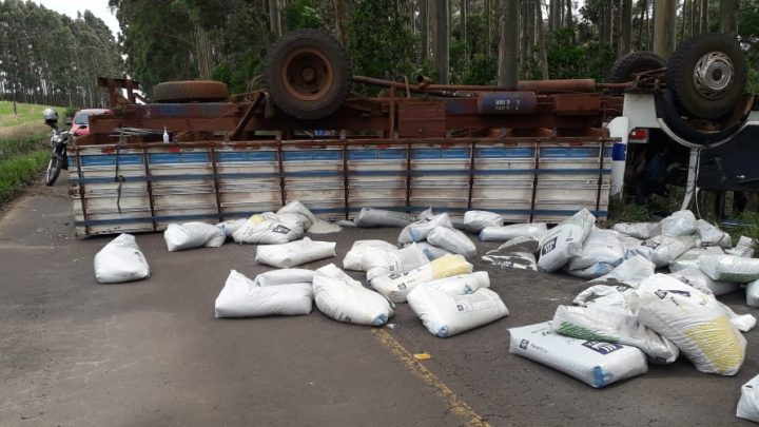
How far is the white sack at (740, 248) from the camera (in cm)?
575.0
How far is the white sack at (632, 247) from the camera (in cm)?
597.5
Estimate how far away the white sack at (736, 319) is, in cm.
409.8
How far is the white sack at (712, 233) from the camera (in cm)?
602.0
